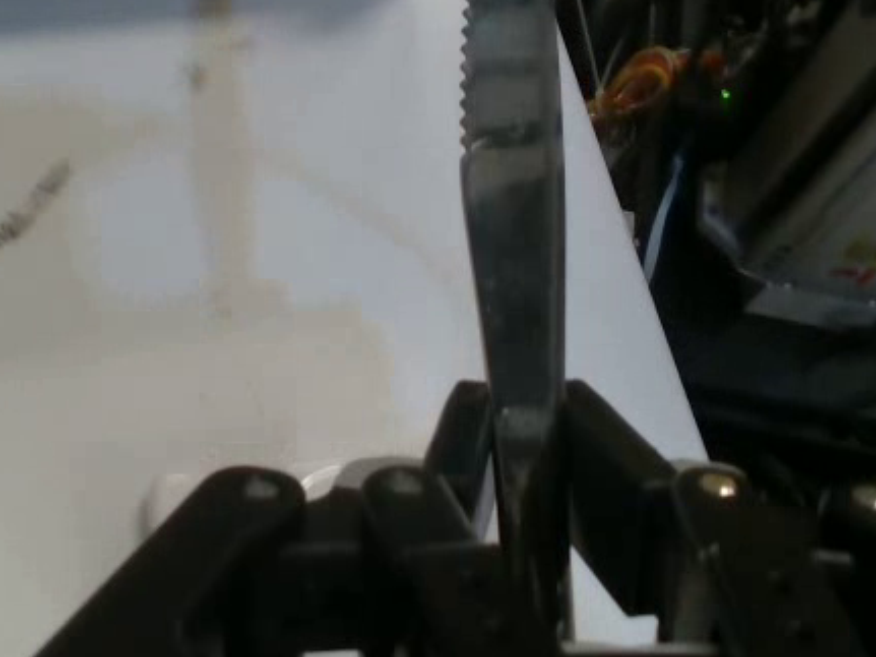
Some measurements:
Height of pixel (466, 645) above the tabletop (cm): 22
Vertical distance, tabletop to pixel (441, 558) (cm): 21
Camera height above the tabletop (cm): 33
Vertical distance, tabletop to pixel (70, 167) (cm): 0
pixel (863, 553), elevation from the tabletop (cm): 20
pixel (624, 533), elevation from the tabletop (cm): 18
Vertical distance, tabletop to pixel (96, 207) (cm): 0
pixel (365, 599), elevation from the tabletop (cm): 19
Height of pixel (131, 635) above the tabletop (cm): 21
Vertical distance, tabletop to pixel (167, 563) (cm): 20
